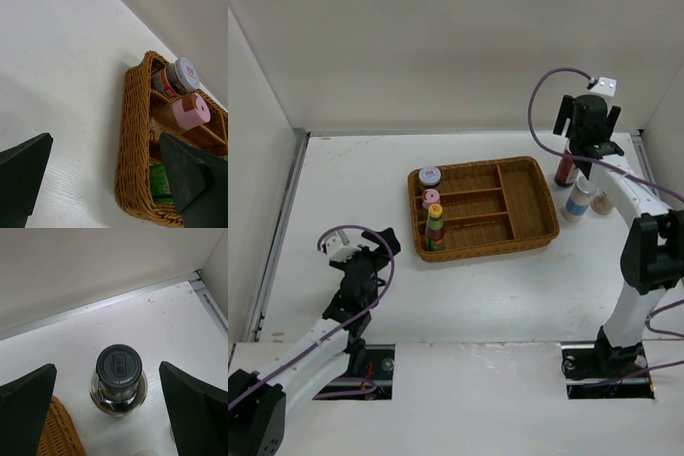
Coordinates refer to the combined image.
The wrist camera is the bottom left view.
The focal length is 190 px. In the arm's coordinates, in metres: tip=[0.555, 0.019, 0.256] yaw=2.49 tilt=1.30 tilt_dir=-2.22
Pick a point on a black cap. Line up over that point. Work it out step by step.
Black cap: pixel (118, 365)
Where the gripper would land: (107, 367)
Error right in the image: about 0.009 m
Error up in the image: about -0.007 m
Image right, in the arm's axes = (cos(yaw), sin(yaw)) = (cos(2.49), sin(2.49)) = (-0.795, 0.606)
Image up, in the arm's axes = (-sin(yaw), cos(yaw)) = (-0.606, -0.795)
Move = error right * image right + error up * image up = 0.009 * (-0.795, 0.606) + (-0.007) * (-0.606, -0.795) = (-0.003, 0.011) m
New position = tip + move = (0.555, 0.019) + (-0.003, 0.011) = (0.552, 0.030) m
Distance to move = sqrt((-0.003)^2 + 0.011^2) = 0.011 m
Lined up before the move (within 0.02 m)? 0.011 < 0.02, so yes
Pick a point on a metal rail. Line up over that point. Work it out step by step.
Metal rail: pixel (103, 305)
Where the gripper would land: (107, 367)
Error right in the image: about -0.025 m
Error up in the image: about 0.217 m
Image right, in the arm's axes = (cos(yaw), sin(yaw)) = (cos(2.49), sin(2.49)) = (-0.795, 0.606)
Image up, in the arm's axes = (-sin(yaw), cos(yaw)) = (-0.606, -0.795)
Move = error right * image right + error up * image up = -0.025 * (-0.795, 0.606) + 0.217 * (-0.606, -0.795) = (-0.112, -0.188) m
New position = tip + move = (0.555, 0.019) + (-0.112, -0.188) = (0.443, -0.169) m
Distance to move = sqrt((-0.112)^2 + (-0.188)^2) = 0.219 m
Lined up before the move (within 0.02 m)? 0.219 >= 0.02, so no
